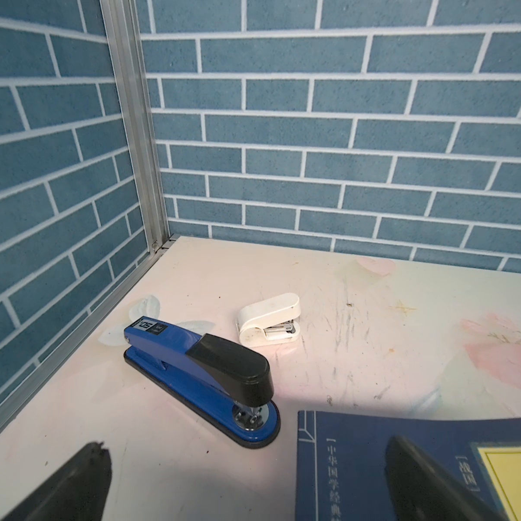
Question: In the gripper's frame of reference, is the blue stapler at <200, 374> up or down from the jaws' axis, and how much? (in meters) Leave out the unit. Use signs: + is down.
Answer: 0.07

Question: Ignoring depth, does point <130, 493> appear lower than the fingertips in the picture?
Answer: yes

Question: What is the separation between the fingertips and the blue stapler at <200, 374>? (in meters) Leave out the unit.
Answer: 0.13

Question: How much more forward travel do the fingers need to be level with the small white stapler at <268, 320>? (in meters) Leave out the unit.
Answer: 0.17

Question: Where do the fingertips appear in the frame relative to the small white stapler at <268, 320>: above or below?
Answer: below

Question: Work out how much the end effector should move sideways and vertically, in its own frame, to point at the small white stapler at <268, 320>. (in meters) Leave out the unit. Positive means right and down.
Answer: [0.02, 0.07]

